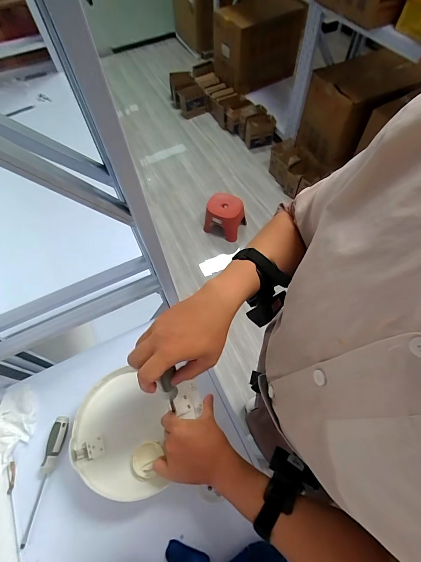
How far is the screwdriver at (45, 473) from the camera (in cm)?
49.3
